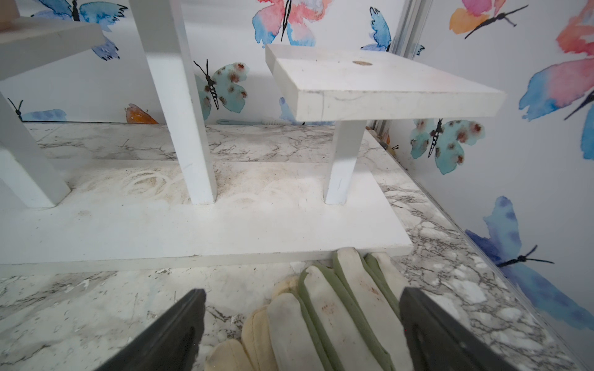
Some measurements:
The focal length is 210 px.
More than 20cm between the camera and pixel x=128, y=165? Write 1 for yes and 0 for no.

1

Tell me the distance from the viewpoint to the white tiered stand located at x=193, y=225.

22.2cm

I need the actual distance from pixel x=161, y=272 to the white tiered stand located at x=193, y=225, not the on-screen one.

4.8cm

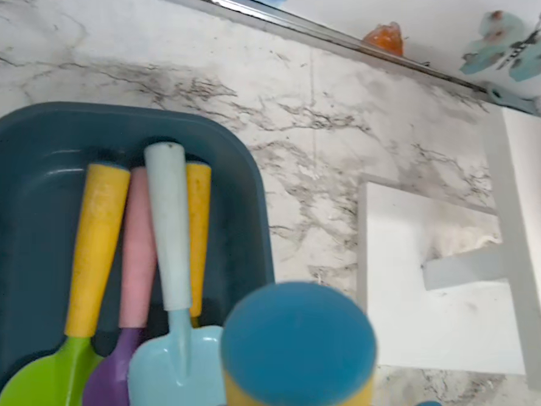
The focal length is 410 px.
More than 20cm between the camera and the light blue shovel located at x=170, y=393? Write 1 for yes and 0 for no.

1

Tell me the distance from the viewpoint to the yellow handle located at x=97, y=252.

26.0cm

I need the actual distance from the yellow handle located at x=97, y=252 to the light blue shovel located at x=170, y=393, not the on-screen one.

9.3cm

